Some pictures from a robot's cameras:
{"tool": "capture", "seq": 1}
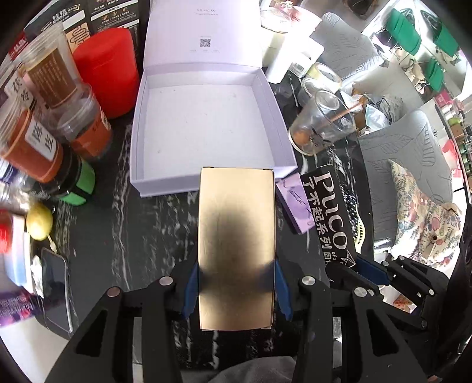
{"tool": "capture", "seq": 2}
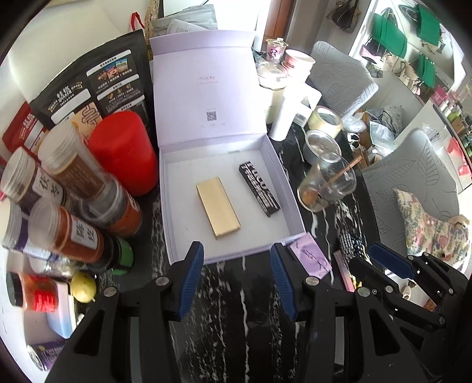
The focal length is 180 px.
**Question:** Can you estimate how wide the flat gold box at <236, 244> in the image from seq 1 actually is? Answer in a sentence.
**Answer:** My estimate is 0.043 m.

